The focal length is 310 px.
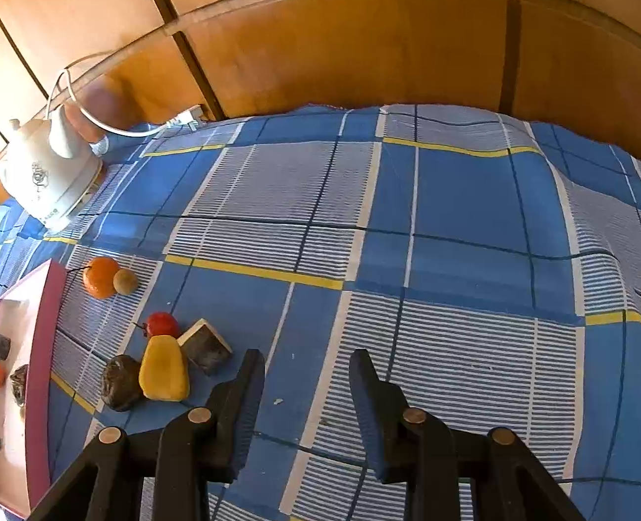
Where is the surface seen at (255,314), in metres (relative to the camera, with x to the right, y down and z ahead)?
(-0.046, 0.038, 0.209)

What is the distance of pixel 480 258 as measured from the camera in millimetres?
196

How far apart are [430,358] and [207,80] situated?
42.0 cm

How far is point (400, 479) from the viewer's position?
61 mm

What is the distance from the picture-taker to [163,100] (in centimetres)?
38.0

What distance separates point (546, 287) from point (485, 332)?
0.204 ft

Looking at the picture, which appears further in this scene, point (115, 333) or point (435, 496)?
point (115, 333)

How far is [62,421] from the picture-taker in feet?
0.580

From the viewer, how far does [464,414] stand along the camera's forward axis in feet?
0.478

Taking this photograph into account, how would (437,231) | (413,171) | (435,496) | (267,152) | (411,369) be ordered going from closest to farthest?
(435,496)
(411,369)
(437,231)
(413,171)
(267,152)

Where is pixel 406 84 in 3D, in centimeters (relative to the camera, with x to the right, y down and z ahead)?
(10.2, -20.4, 30.2)

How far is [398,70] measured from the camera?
0.289 m

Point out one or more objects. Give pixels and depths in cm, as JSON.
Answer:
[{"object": "red fruit", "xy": [163, 324], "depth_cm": 19.7}, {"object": "blue plaid cloth", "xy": [437, 237], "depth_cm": 21.1}, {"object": "wood-panelled wall", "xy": [362, 39], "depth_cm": 26.7}, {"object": "yellow fruit", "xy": [163, 375], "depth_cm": 16.5}]

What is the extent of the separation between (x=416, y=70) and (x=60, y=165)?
483mm

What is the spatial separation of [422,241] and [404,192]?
5.1cm

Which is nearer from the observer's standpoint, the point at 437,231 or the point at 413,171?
the point at 437,231

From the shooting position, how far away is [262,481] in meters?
0.144

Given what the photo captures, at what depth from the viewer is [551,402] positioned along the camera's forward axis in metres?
0.134
